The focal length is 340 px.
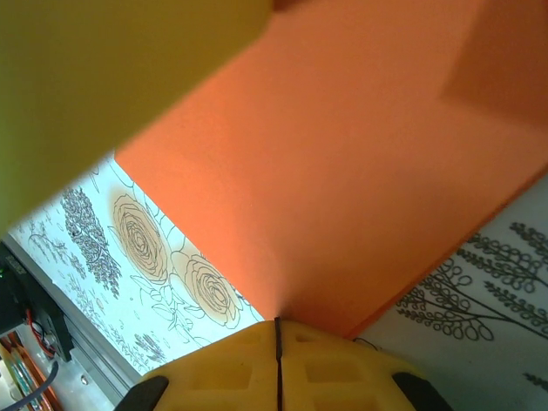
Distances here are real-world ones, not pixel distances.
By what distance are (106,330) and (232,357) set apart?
18.8cm

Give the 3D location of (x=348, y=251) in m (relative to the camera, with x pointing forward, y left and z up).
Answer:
(0.068, -0.015, -0.009)

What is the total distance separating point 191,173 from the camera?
0.309ft

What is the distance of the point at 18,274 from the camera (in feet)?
1.121

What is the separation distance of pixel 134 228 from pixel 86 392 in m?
0.317

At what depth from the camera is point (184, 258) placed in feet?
0.379

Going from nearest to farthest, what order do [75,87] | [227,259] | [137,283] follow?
[75,87] → [227,259] → [137,283]

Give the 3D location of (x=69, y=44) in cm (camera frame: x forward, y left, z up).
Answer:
(2.1, 1.3, 1.0)

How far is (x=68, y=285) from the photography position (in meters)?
0.245

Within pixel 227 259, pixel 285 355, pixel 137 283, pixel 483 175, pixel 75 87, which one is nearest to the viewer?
pixel 75 87

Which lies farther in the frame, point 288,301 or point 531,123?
point 288,301

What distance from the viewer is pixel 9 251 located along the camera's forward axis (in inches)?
14.72

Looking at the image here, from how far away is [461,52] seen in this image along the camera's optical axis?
0.044m

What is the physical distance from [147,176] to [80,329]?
0.766 feet

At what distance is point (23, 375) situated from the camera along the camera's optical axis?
0.650 meters

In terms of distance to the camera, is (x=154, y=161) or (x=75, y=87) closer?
(x=75, y=87)

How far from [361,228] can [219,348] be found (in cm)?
4.0

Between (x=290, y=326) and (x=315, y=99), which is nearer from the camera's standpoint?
(x=315, y=99)

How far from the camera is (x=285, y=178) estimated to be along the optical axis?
7.2 centimetres

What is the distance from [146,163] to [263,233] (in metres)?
0.049

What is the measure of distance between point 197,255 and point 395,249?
6.7 cm

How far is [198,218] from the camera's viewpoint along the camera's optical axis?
0.326ft

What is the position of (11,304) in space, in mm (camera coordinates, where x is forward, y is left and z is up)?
(337, 262, -99)
